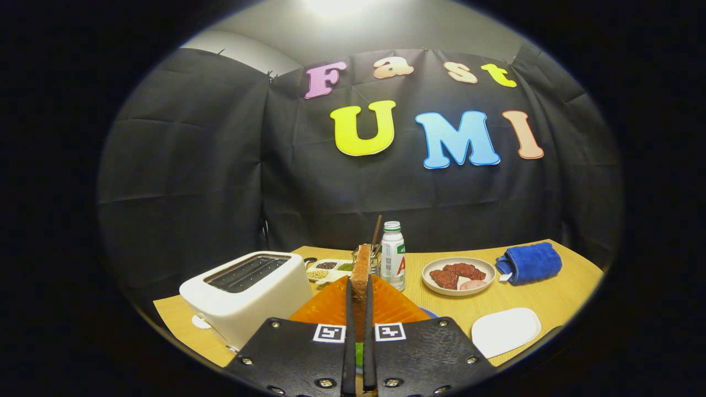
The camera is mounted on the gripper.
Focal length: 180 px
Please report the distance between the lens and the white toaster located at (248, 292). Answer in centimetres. The camera is 14.9 cm from the white toaster located at (248, 292).
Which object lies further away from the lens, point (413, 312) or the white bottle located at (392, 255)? The farther one is the white bottle located at (392, 255).
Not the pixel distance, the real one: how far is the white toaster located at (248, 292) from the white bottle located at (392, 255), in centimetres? About 30.9 cm, straight-line.
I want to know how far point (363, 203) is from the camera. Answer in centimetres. Somewhere near 77.9 cm.
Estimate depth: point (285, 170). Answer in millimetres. Close to 880 mm.
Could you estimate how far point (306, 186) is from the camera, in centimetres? Close to 85.1 cm.
